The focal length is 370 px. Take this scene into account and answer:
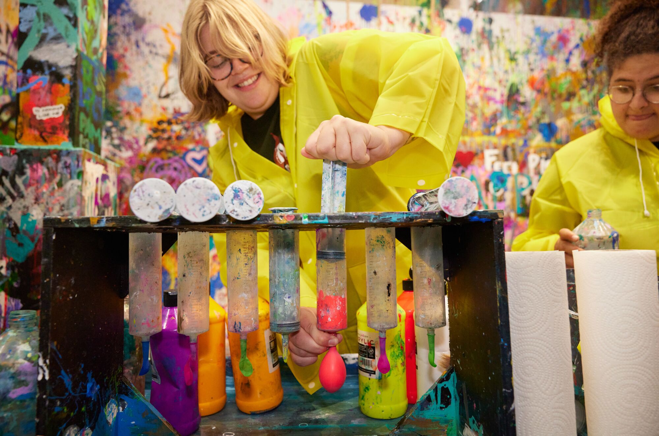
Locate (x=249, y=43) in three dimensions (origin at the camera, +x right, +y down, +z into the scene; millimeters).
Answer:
(-238, -520, 1093)

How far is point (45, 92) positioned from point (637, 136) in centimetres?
242

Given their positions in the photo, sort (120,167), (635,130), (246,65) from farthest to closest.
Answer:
(120,167)
(635,130)
(246,65)

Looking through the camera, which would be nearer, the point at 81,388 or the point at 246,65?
the point at 81,388

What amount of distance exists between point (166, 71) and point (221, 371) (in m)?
1.80

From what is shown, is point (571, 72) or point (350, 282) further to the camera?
point (571, 72)

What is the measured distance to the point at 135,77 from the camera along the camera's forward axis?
80.6 inches

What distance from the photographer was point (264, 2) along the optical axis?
215 cm

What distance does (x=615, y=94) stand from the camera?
1.36m

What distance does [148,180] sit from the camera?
587 millimetres

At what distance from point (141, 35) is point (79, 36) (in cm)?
47

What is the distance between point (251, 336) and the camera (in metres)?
0.94

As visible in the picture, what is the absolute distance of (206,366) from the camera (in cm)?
93

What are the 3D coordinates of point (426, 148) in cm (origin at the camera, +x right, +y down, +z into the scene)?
(25, -18, 95)

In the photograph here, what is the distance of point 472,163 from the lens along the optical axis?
231 cm

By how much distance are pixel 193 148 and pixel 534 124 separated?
2.11 m

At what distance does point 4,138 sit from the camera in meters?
1.59

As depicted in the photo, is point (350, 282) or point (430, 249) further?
point (350, 282)

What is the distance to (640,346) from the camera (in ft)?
2.21

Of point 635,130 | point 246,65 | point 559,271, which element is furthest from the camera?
point 635,130

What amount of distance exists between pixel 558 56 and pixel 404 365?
2374 millimetres

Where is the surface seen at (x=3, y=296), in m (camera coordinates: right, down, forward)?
(-1.29, 0.31, 1.46)

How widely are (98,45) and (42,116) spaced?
1.72 feet
